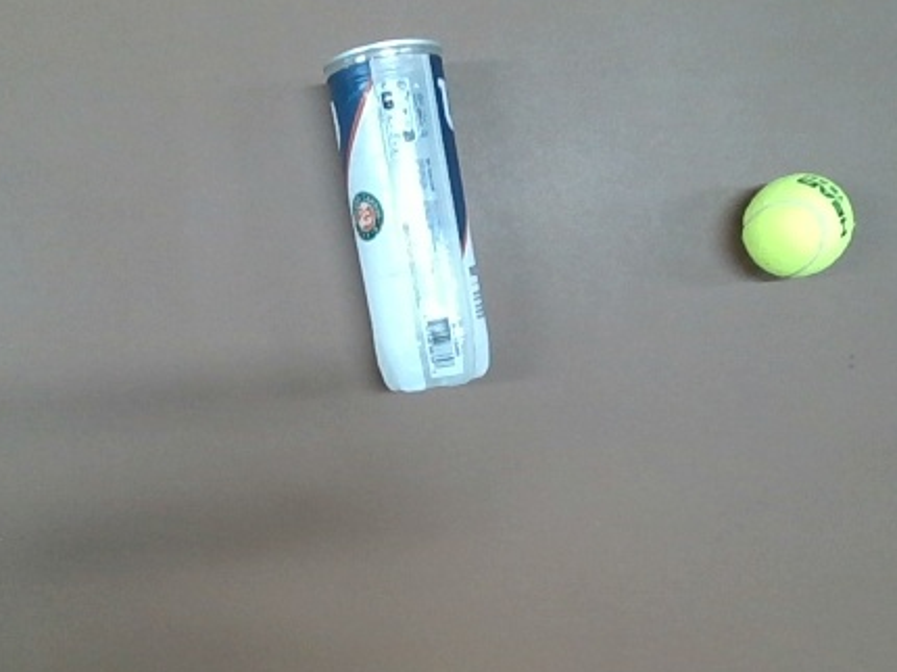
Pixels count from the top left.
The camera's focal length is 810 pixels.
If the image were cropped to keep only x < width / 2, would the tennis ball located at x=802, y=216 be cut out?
yes
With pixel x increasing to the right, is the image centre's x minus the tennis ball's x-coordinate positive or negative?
negative
